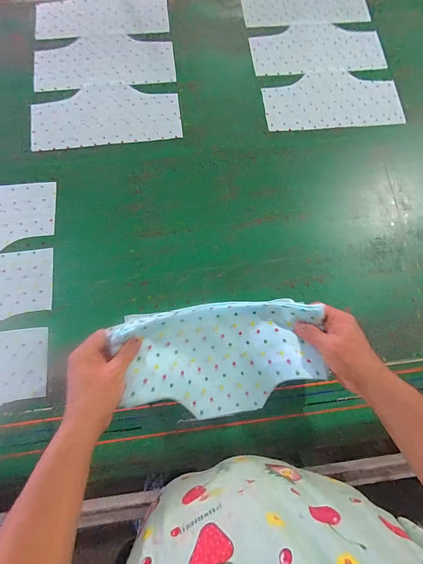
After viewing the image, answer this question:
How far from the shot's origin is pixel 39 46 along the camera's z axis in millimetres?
713

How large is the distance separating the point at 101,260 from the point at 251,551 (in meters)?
0.487

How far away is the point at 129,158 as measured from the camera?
62.4 centimetres

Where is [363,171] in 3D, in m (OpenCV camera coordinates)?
(0.334, -0.242, 0.644)

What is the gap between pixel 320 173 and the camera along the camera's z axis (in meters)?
0.638

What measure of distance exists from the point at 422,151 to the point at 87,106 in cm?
76.2

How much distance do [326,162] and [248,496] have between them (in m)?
0.632

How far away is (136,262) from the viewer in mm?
568

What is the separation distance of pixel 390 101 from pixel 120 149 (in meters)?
0.639

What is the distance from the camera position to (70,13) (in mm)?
747

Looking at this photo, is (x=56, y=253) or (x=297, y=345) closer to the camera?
(x=297, y=345)

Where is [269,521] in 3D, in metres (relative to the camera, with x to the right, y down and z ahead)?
(0.055, 0.230, 0.281)

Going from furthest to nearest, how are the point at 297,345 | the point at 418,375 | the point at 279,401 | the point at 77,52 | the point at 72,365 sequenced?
the point at 77,52, the point at 418,375, the point at 279,401, the point at 297,345, the point at 72,365

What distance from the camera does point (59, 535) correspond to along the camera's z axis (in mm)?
316

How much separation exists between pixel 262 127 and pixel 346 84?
24.5 cm

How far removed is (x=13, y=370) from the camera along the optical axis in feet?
1.713

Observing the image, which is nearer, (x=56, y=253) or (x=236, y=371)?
(x=236, y=371)

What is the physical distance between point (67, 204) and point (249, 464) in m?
0.569

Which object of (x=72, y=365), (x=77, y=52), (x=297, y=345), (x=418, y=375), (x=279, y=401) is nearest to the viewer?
(x=72, y=365)

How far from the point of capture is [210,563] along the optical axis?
10.34 inches

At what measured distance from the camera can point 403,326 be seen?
553 millimetres

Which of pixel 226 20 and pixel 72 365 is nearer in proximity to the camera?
pixel 72 365

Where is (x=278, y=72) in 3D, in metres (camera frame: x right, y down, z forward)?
(0.162, -0.507, 0.708)
